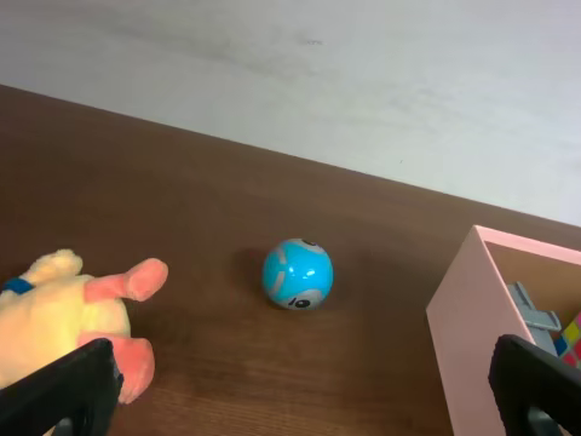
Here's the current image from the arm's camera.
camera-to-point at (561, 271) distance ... 0.329 meters
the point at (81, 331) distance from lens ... 0.213 meters
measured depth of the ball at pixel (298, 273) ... 0.310 meters
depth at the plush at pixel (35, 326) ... 0.212 meters
